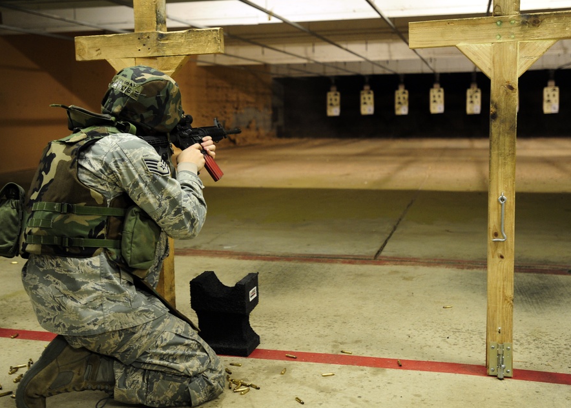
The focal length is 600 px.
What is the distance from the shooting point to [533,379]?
2238mm

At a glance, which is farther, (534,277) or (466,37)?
(534,277)

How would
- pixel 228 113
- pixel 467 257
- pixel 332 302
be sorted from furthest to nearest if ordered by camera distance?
pixel 228 113 → pixel 467 257 → pixel 332 302

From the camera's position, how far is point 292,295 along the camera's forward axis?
3361 mm

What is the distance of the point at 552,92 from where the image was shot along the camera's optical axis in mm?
14196

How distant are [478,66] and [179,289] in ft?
6.89

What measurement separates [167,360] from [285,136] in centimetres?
1708

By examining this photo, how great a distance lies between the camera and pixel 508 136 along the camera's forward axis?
2.19 m

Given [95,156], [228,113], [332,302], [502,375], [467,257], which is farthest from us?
[228,113]

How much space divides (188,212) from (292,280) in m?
1.73

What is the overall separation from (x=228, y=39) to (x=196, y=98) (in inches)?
143

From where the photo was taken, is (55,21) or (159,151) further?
(55,21)

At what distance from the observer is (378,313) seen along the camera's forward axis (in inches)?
119

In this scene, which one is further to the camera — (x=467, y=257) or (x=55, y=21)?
(x=55, y=21)

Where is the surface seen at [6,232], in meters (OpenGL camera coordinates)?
(-0.90, -0.09, -1.96)

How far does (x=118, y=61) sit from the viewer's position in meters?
2.67

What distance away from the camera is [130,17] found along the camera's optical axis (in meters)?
7.54

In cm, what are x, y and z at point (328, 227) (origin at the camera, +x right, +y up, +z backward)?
(37, -20, -522)

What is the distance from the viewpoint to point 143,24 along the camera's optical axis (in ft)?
8.63

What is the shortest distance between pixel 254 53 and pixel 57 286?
413 inches

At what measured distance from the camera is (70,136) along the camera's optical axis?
6.63 ft

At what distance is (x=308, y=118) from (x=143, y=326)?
1779cm

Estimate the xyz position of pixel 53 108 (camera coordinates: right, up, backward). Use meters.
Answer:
(-3.83, 1.57, -10.02)
